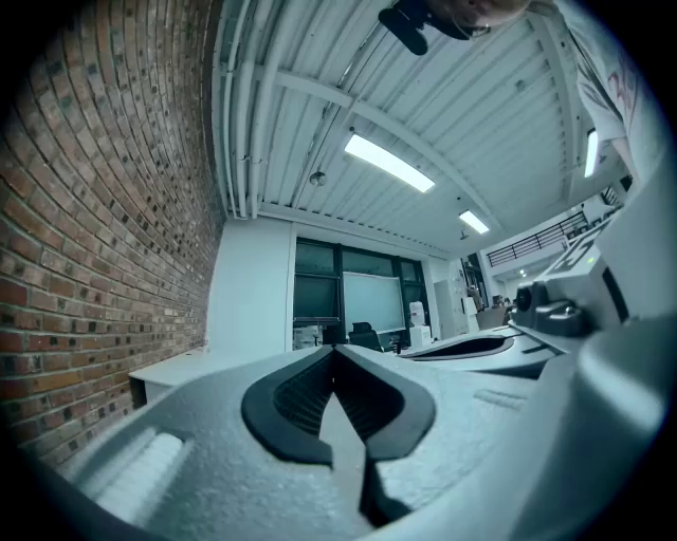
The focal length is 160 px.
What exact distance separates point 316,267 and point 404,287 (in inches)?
87.36

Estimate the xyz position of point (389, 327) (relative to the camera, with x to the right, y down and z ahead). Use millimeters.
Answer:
(1216, 1264, 3254)

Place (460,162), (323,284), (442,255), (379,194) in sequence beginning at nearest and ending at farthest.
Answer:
(460,162) < (379,194) < (323,284) < (442,255)

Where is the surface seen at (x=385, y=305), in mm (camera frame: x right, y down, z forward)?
(1138, 813, 3373)

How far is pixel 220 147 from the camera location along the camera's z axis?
46.33 inches

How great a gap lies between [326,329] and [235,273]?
5.706 ft

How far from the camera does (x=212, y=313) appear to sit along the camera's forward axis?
173.6 cm

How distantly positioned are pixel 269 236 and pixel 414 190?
2.389 meters

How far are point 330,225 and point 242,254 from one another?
1560 millimetres

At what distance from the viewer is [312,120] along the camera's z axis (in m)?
1.315

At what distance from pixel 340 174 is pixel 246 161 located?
1223 millimetres

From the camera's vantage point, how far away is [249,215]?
2332 millimetres

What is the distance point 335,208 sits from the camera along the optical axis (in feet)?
8.811

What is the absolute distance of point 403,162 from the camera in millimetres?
1378

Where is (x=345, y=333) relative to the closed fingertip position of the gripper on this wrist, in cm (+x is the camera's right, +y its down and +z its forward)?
(19.7, 108.9, 259.9)

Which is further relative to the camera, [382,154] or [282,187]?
[282,187]

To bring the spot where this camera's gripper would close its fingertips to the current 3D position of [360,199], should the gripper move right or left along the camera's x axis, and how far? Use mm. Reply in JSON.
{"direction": "right", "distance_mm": 420}

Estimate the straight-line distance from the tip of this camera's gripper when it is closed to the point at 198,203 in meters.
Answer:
1.707

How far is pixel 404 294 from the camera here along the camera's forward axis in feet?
11.963

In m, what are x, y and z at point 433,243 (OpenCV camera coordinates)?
(2.640, -0.680, 3.823)

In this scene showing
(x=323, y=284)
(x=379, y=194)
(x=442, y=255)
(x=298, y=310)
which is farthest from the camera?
(x=442, y=255)

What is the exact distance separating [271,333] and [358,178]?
246.0cm

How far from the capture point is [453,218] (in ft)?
8.978

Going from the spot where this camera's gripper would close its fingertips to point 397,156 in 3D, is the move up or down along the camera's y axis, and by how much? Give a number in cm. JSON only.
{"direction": "up", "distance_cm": 116.7}

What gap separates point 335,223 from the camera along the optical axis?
9.554ft

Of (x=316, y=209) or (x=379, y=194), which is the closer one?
(x=379, y=194)

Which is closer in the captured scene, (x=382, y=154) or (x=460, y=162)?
(x=382, y=154)
